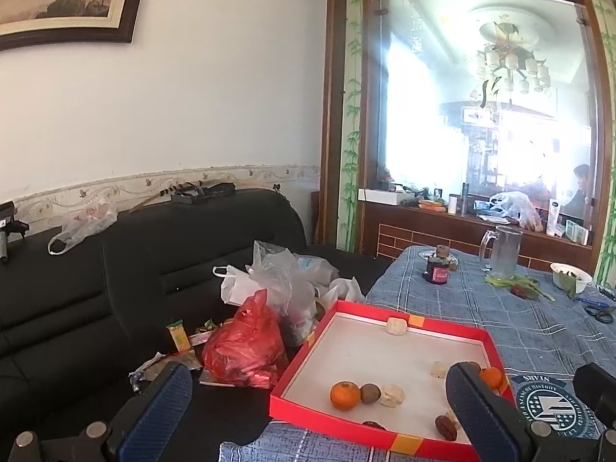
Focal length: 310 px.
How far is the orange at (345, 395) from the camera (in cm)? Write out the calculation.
Actual size ≈ 3.0 cm
Edge pixels: (329, 395), (360, 395)
Size in pixels = 360 - 329 = 31 px
Depth = focal length * actual size / size in pixels = 310 * 3.0 / 31 = 30.0 cm
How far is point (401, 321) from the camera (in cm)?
45.0
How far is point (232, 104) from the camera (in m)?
1.293
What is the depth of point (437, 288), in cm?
65.8
